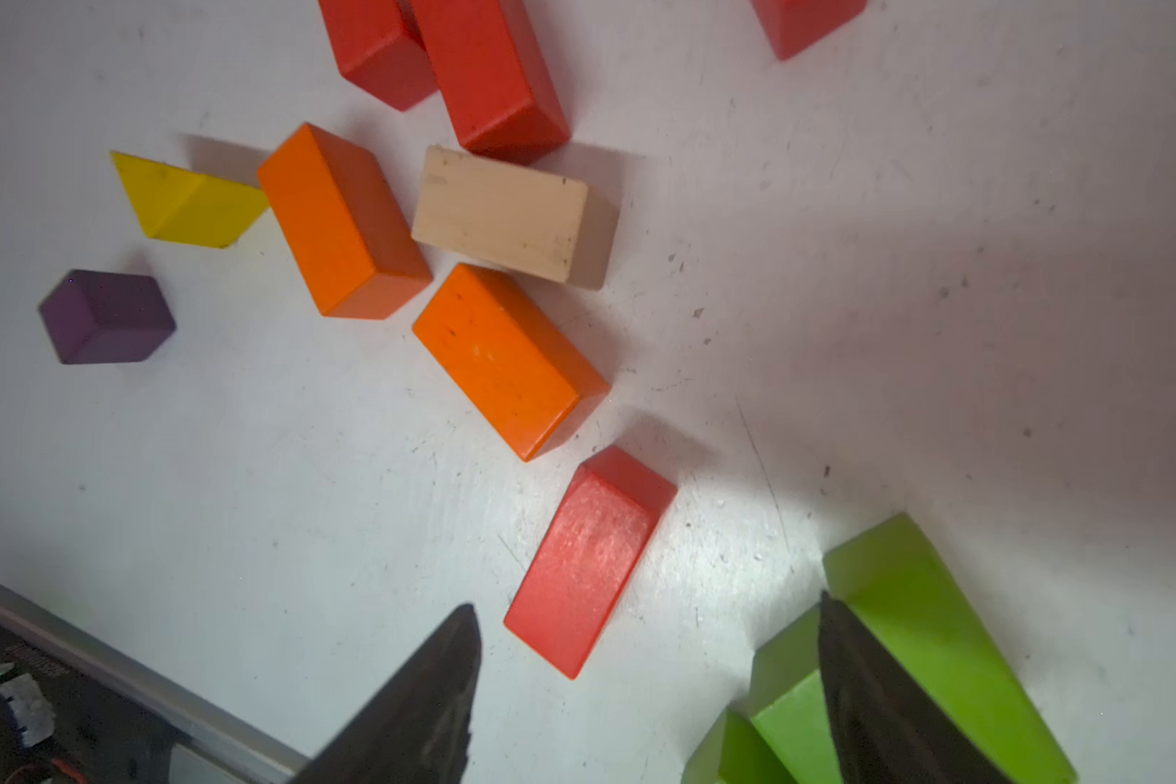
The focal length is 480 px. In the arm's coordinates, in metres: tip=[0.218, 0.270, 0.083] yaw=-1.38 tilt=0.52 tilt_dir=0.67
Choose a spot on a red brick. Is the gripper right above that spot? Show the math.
Red brick: pixel (617, 498)
Spot straight below the gripper: (713, 512)
Gap right in the picture ≈ -0.026 m
Gap up in the picture ≈ 0.010 m
Picture right, in the arm's axes = (cos(yaw), sin(yaw)) = (cos(-1.38), sin(-1.38)) = (0.190, -0.982)
Picture up, in the arm's axes = (-sin(yaw), cos(yaw)) = (0.982, 0.190)
Move = gap right * picture right + gap up * picture up = -0.026 * (0.190, -0.982) + 0.010 * (0.982, 0.190) = (0.005, 0.027) m
Goal = tip + move = (0.218, 0.270) + (0.005, 0.027) = (0.223, 0.297) m
Distance to move = sqrt(0.005^2 + 0.027^2) = 0.027 m
Lined up (within 0.02 m)? 0.027 >= 0.02, so no
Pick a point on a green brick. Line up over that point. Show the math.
Green brick: pixel (730, 758)
Spot straight below the gripper: (713, 512)
Gap right in the picture ≈ 0.009 m
Gap up in the picture ≈ -0.066 m
Picture right, in the arm's axes = (cos(yaw), sin(yaw)) = (cos(-1.38), sin(-1.38)) = (0.190, -0.982)
Picture up, in the arm's axes = (-sin(yaw), cos(yaw)) = (0.982, 0.190)
Move = gap right * picture right + gap up * picture up = 0.009 * (0.190, -0.982) + (-0.066) * (0.982, 0.190) = (-0.063, -0.021) m
Goal = tip + move = (0.218, 0.270) + (-0.063, -0.021) = (0.155, 0.249) m
Distance to move = sqrt((-0.063)^2 + (-0.021)^2) = 0.066 m
Lined up before moving (within 0.02 m)? 0.066 >= 0.02, so no
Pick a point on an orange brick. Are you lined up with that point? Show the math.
Orange brick: pixel (362, 264)
Spot straight below the gripper: (713, 512)
Gap right in the picture ≈ -0.118 m
Gap up in the picture ≈ 0.079 m
Picture right, in the arm's axes = (cos(yaw), sin(yaw)) = (cos(-1.38), sin(-1.38)) = (0.190, -0.982)
Picture up, in the arm's axes = (-sin(yaw), cos(yaw)) = (0.982, 0.190)
Move = gap right * picture right + gap up * picture up = -0.118 * (0.190, -0.982) + 0.079 * (0.982, 0.190) = (0.055, 0.131) m
Goal = tip + move = (0.218, 0.270) + (0.055, 0.131) = (0.273, 0.401) m
Distance to move = sqrt(0.055^2 + 0.131^2) = 0.142 m
Lined up (within 0.02 m)? 0.142 >= 0.02, so no
